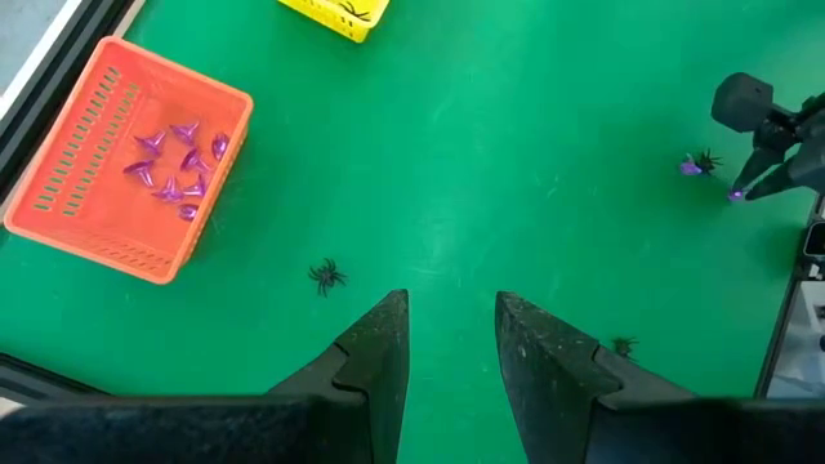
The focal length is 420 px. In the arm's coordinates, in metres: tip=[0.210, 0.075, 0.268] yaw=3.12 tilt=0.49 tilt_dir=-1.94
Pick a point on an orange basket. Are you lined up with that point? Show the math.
Orange basket: pixel (84, 208)
Where the gripper would land: (374, 291)
Gap right in the picture ≈ -0.234 m
Gap up in the picture ≈ 0.067 m
Picture right, in the arm's axes = (cos(yaw), sin(yaw)) = (cos(3.12), sin(3.12)) = (-1.000, 0.022)
Picture up, in the arm's axes = (-sin(yaw), cos(yaw)) = (-0.022, -1.000)
Move = gap right × picture right + gap up × picture up = -0.234 × (-1.000, 0.022) + 0.067 × (-0.022, -1.000) = (0.233, -0.072) m
Target = tip + move = (0.210, 0.075) + (0.233, -0.072) = (0.443, 0.003) m
Length of the move = √(0.233² + (-0.072)²) = 0.244 m
Lined up (within 0.02 m)? 0.244 ≥ 0.02, so no
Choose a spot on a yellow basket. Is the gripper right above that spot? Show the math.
Yellow basket: pixel (356, 23)
Where the gripper would land: (374, 291)
Gap right in the picture ≈ -0.021 m
Gap up in the picture ≈ 0.226 m
Picture right, in the arm's axes = (cos(yaw), sin(yaw)) = (cos(3.12), sin(3.12)) = (-1.000, 0.022)
Picture up, in the arm's axes = (-sin(yaw), cos(yaw)) = (-0.022, -1.000)
Move = gap right × picture right + gap up × picture up = -0.021 × (-1.000, 0.022) + 0.226 × (-0.022, -1.000) = (0.016, -0.226) m
Target = tip + move = (0.210, 0.075) + (0.016, -0.226) = (0.226, -0.151) m
Length of the move = √(0.016² + (-0.226)²) = 0.227 m
Lined up (within 0.02 m)? 0.227 ≥ 0.02, so no
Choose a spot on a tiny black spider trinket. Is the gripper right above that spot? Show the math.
Tiny black spider trinket: pixel (632, 340)
Where the gripper would land: (374, 291)
Gap right in the picture ≈ 0.264 m
Gap up in the picture ≈ -0.051 m
Picture right, in the arm's axes = (cos(yaw), sin(yaw)) = (cos(3.12), sin(3.12)) = (-1.000, 0.022)
Picture up, in the arm's axes = (-sin(yaw), cos(yaw)) = (-0.022, -1.000)
Move = gap right × picture right + gap up × picture up = 0.264 × (-1.000, 0.022) + (-0.051) × (-0.022, -1.000) = (-0.263, 0.057) m
Target = tip + move = (0.210, 0.075) + (-0.263, 0.057) = (-0.053, 0.132) m
Length of the move = √((-0.263)² + 0.057²) = 0.269 m
Lined up (within 0.02 m)? 0.269 ≥ 0.02, so no
